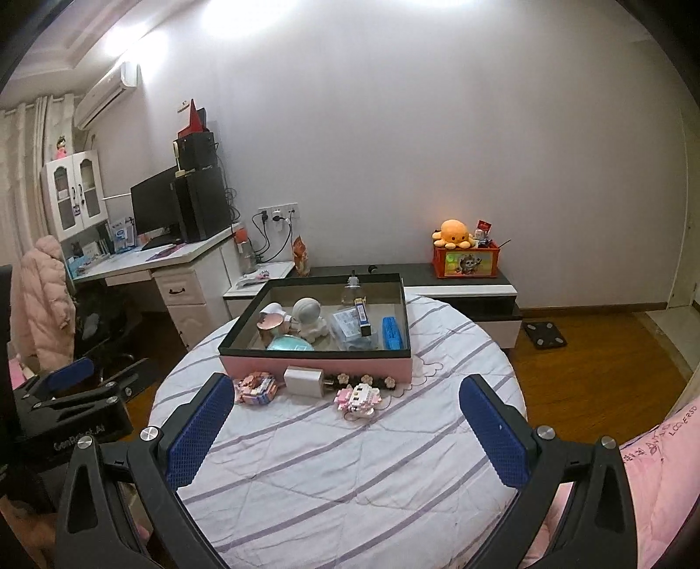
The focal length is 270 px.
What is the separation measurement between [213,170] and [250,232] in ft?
1.48

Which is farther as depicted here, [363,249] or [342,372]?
[363,249]

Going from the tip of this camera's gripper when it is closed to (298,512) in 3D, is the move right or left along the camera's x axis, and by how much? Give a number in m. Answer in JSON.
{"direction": "left", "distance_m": 0.047}

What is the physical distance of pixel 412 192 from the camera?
1.31 metres

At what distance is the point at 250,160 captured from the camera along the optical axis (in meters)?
1.32

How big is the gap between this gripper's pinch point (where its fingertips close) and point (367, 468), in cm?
18.5

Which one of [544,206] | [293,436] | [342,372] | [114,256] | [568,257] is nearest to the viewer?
[293,436]

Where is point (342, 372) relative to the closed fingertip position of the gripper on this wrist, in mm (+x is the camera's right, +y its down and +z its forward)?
(-4, 60, 223)

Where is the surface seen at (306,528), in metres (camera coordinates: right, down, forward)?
(-0.037, 0.218, 0.187)

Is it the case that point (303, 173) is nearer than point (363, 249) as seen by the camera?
Yes

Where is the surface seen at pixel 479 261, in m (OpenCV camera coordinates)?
(0.667, -0.191, 1.213)

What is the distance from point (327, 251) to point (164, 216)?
1.09 m

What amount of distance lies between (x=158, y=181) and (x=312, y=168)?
99.5 centimetres

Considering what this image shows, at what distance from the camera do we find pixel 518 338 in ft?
4.50

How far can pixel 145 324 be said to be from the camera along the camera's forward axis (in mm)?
2003

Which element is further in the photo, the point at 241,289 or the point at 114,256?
the point at 114,256

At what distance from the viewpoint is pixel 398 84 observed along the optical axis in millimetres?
1033

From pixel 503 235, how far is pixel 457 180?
1.375ft

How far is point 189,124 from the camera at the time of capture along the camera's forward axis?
100.1 cm

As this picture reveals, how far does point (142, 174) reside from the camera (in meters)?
1.42

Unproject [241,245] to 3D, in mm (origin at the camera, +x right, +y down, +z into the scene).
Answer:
(-589, -311, 1445)

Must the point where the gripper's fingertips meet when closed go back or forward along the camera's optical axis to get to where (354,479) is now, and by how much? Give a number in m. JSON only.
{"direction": "forward", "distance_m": 0.105}

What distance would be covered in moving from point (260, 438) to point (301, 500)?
99mm

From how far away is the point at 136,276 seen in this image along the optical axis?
1.15 metres

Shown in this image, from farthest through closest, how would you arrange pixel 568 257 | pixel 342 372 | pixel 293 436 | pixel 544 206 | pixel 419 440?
pixel 568 257 > pixel 544 206 > pixel 342 372 > pixel 293 436 > pixel 419 440

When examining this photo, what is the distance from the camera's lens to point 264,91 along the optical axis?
111.3 centimetres

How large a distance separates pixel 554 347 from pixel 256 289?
5.699ft
